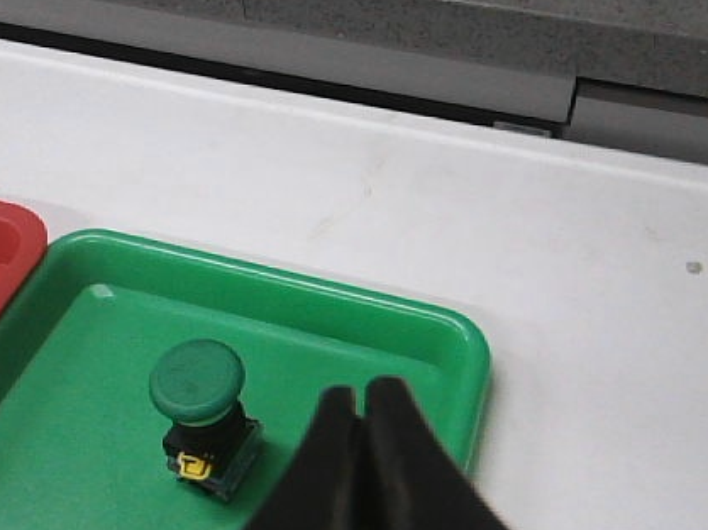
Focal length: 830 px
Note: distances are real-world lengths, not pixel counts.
est. distance point [56, 110] to point [138, 317]: 0.20 metres
Euclidean distance point [38, 329] to point [58, 371]: 0.03 metres
range point [593, 114] to point [241, 246]: 0.25 metres
point [56, 110] distance from viewpoint: 0.59 metres
camera depth of point [593, 114]: 0.55 metres
